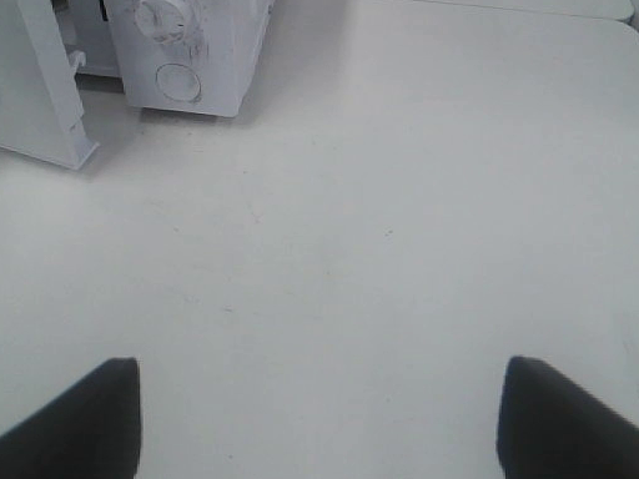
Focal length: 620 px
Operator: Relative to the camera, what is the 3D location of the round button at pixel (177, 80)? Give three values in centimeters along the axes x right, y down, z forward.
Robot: (-11.4, -12.6, 49.3)
